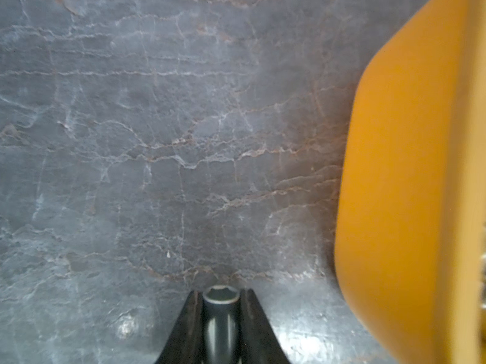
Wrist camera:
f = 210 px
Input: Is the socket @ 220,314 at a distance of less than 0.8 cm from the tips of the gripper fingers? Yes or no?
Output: no
